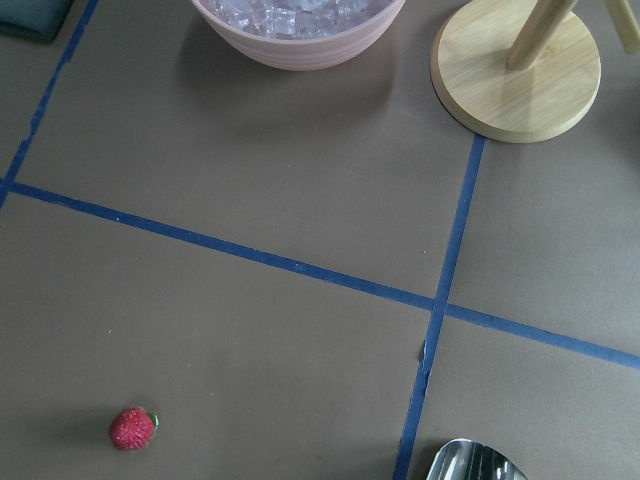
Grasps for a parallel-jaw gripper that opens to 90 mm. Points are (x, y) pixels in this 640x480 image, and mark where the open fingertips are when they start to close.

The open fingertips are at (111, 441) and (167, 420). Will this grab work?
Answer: Yes

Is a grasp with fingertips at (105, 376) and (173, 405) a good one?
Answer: No

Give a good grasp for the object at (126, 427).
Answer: [[128, 394], [146, 460]]

